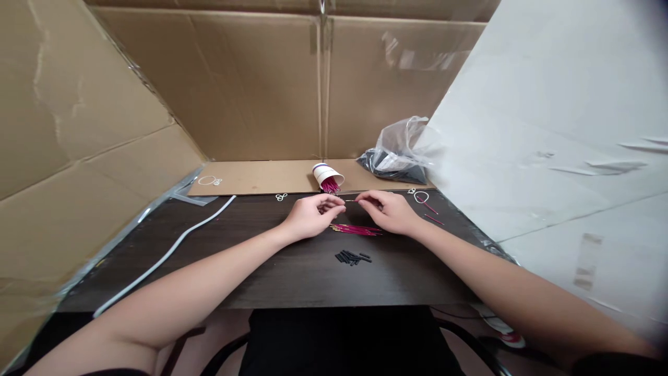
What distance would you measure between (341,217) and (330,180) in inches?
5.64

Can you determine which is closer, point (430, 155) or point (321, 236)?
point (321, 236)

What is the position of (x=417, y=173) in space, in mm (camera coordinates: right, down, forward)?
(258, -59, 475)

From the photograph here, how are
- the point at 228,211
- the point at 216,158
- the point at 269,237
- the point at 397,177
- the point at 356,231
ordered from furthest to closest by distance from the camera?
the point at 216,158
the point at 397,177
the point at 228,211
the point at 356,231
the point at 269,237

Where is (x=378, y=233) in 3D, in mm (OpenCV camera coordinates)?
(113, 129, 368)

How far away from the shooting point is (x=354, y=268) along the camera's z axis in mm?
306

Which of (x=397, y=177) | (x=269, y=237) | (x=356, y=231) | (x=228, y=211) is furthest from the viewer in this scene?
(x=397, y=177)

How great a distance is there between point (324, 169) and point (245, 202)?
24.0 centimetres

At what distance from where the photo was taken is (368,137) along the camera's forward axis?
0.541 metres

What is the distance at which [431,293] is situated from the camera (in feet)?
0.924

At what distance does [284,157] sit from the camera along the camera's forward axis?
0.574 meters

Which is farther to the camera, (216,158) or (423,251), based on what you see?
(216,158)

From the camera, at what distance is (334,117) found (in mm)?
463

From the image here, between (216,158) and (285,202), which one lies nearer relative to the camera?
(285,202)

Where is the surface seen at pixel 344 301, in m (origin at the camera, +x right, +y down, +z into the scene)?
(0.027, 0.237, 0.266)

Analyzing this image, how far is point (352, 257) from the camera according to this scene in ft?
1.056

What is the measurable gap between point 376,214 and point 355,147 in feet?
1.150

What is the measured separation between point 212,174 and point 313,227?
1.390 feet

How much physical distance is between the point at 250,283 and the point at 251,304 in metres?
0.036

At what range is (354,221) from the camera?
1.293 ft

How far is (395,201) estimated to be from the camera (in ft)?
1.052

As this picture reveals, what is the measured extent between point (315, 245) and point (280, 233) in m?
0.094

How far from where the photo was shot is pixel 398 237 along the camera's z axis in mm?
361
